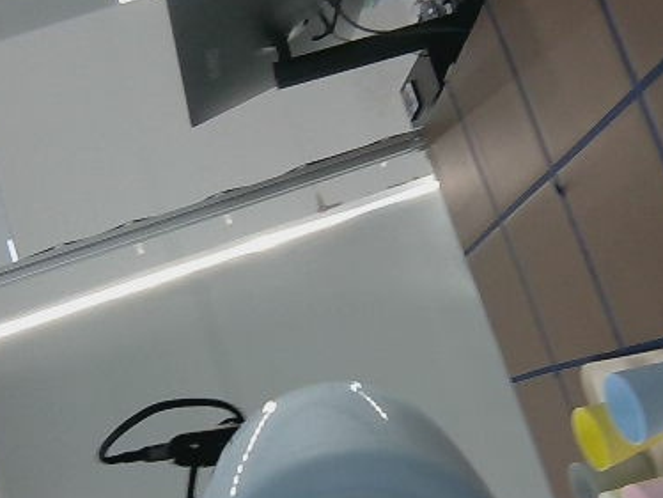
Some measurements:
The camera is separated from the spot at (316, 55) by 130.2 centimeters.
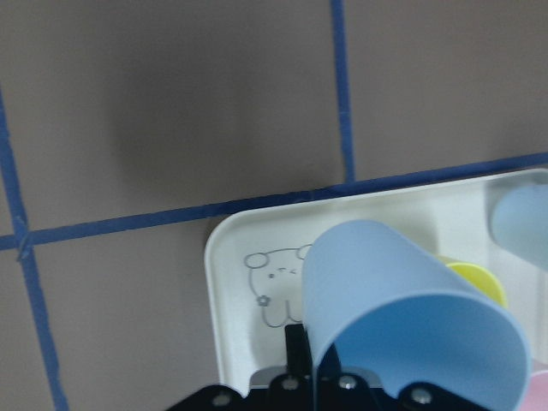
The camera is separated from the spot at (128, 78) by 27.3 centimeters.
